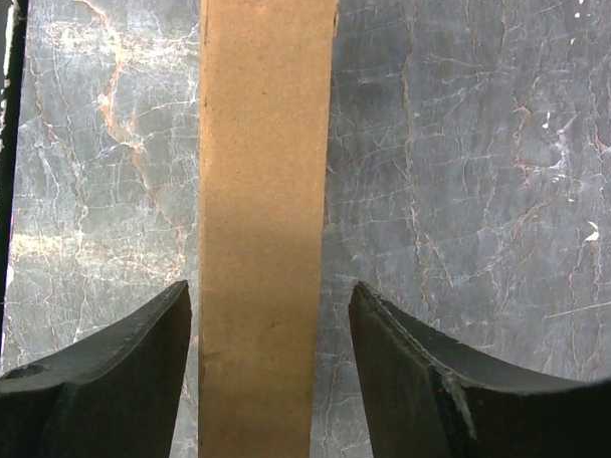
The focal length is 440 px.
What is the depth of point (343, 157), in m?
0.240
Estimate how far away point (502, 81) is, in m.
0.239
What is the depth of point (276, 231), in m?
0.107
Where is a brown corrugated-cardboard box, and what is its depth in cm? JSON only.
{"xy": [265, 35], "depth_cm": 10.0}
